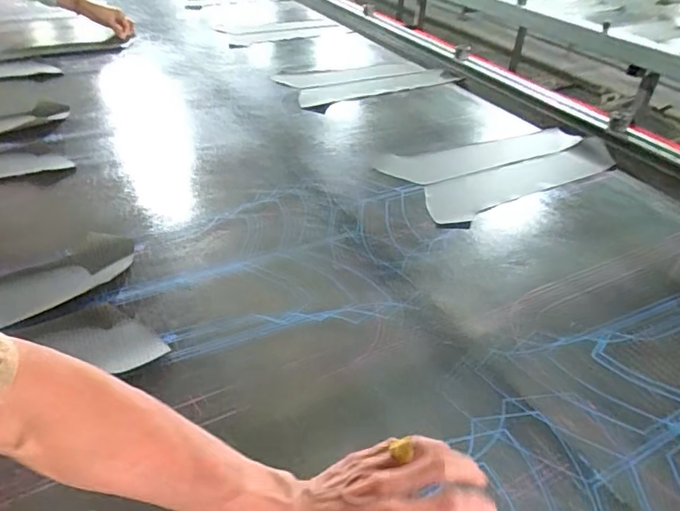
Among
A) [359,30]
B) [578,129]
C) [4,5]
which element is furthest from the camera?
[4,5]

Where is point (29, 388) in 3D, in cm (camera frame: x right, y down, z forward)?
(-20.0, 8.6, 31.8)

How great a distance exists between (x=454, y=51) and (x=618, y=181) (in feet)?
1.799

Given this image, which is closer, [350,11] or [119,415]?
[119,415]

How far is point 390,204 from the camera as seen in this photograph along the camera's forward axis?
0.748 metres

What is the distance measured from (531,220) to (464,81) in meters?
0.543

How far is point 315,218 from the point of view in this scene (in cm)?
72.6

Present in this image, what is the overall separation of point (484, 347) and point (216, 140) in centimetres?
61.4

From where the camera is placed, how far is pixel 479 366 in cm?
52.1

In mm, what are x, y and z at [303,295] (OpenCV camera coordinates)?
(-44, 49, 600)

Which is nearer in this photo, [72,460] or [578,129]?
[72,460]

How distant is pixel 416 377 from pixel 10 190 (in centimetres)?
67.8

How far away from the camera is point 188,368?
1.645 feet

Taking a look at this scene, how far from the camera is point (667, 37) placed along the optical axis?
1.489 m

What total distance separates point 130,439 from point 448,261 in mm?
443

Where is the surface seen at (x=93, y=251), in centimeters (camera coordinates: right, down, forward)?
(-31.6, -0.5, 63.1)

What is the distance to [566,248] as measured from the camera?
26.73 inches

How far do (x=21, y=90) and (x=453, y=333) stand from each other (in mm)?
1076

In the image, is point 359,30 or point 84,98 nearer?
point 84,98

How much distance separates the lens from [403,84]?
3.713 feet

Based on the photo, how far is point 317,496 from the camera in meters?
0.352

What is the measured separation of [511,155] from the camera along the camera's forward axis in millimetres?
866

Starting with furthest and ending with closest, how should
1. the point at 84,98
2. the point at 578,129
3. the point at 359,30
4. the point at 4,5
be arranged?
the point at 4,5 > the point at 359,30 > the point at 84,98 > the point at 578,129
